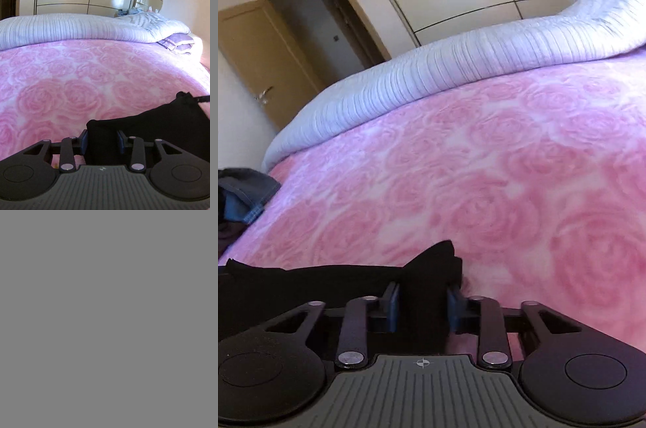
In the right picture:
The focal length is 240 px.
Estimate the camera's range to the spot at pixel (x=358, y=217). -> 31.8 centimetres
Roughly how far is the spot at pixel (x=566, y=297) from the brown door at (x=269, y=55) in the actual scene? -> 247.7 centimetres
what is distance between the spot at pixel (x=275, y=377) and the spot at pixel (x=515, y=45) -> 69.6 centimetres
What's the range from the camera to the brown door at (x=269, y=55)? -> 145.8 centimetres
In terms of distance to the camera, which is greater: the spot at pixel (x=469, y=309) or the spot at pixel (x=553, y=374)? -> the spot at pixel (x=469, y=309)
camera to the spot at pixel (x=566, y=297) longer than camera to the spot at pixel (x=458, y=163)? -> no
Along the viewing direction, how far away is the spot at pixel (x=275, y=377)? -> 4.0 centimetres
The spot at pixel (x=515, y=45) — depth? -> 49.0 centimetres
